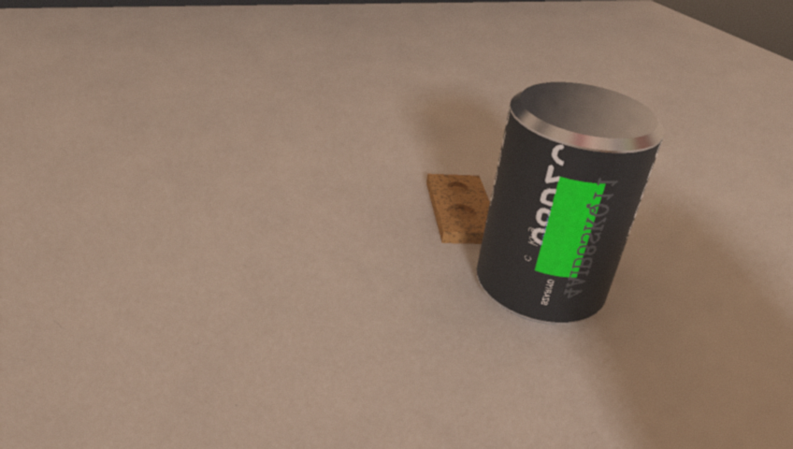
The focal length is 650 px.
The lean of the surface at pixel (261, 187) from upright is 90°.
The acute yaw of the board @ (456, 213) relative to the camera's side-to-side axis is 84°.
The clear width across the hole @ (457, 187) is 1.4 cm.
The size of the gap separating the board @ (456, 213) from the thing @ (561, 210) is 0.5 cm.
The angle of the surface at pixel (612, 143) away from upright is 46°.
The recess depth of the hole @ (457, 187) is 0.4 cm.
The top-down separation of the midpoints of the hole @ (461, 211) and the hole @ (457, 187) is 3.1 cm.
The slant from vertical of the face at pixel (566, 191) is 0°.
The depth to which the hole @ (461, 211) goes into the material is 0.4 cm.
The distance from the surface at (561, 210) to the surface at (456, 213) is 12.4 cm.
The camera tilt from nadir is 57°.
